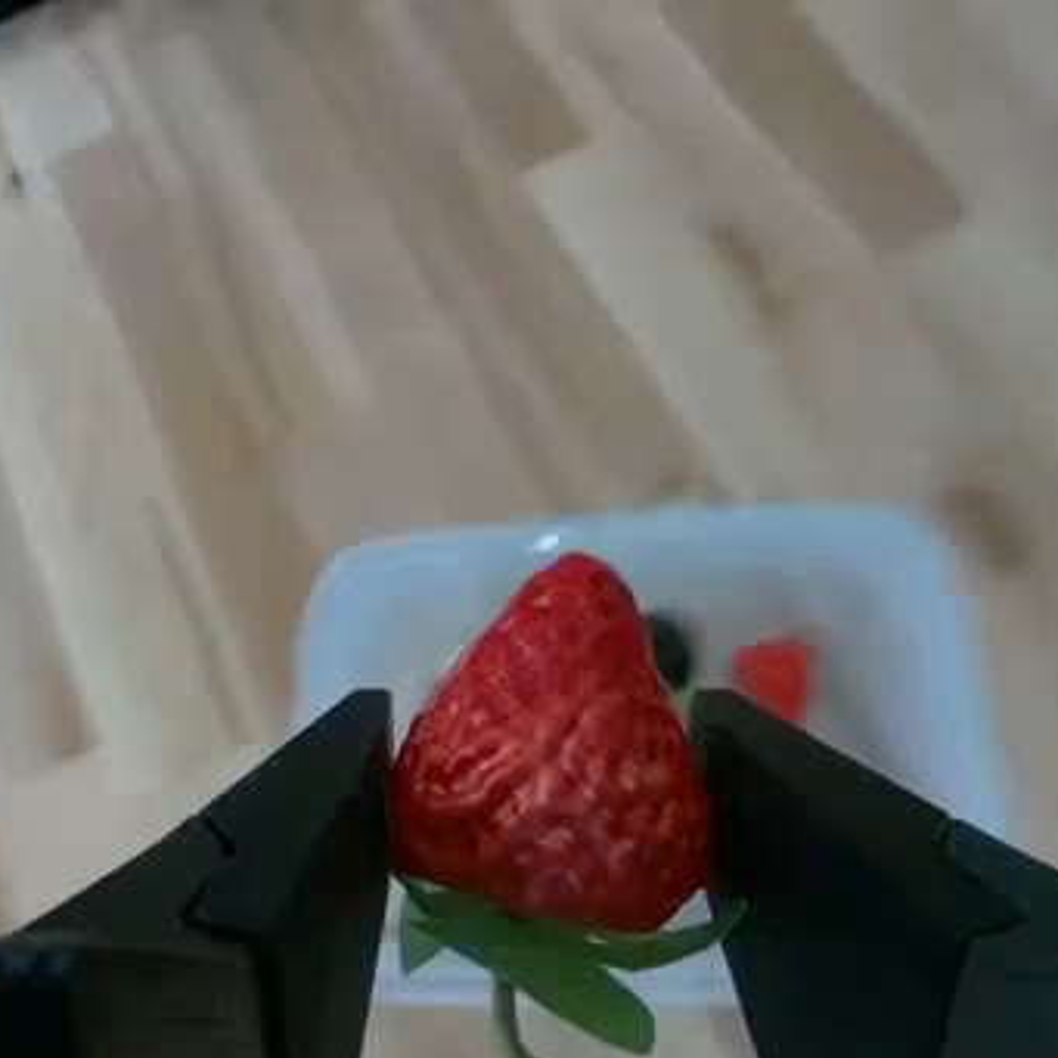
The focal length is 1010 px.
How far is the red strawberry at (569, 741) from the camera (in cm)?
9.7
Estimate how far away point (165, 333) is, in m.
0.381
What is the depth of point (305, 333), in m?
0.373
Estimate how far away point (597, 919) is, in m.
0.090
